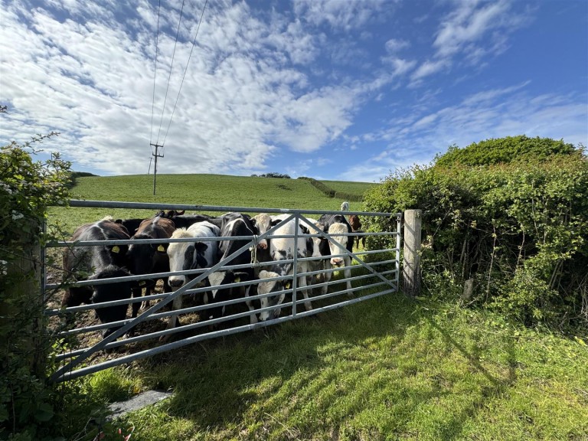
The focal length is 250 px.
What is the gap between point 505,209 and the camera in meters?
4.12

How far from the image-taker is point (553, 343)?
338 cm

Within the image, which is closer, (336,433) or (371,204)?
(336,433)

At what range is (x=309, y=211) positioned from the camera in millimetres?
3729

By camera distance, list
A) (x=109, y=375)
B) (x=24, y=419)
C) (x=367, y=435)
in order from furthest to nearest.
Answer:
(x=109, y=375), (x=367, y=435), (x=24, y=419)

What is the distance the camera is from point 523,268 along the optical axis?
394cm

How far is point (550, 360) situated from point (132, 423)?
15.1 ft

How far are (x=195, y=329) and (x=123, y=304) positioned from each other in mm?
1220

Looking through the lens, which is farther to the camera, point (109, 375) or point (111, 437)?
point (109, 375)

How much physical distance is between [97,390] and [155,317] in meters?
0.80

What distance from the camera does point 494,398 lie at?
8.40ft

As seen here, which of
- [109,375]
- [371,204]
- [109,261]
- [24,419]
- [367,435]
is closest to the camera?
[24,419]

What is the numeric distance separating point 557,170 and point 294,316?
4.44 m

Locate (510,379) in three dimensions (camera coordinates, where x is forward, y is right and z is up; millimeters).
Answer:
(2830, 2408, -1769)

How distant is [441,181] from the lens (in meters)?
4.75

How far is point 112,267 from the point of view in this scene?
310cm

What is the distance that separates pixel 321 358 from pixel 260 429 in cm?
110

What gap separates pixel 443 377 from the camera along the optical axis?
9.37ft

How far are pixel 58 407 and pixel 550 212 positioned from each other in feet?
19.7

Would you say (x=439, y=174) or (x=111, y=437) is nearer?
(x=111, y=437)

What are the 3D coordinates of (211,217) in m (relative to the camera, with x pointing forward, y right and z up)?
(6.68, -2.16, 0.07)

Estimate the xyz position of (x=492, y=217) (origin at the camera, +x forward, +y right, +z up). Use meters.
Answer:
(4.23, 3.31, 0.04)

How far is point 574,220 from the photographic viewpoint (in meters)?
3.60
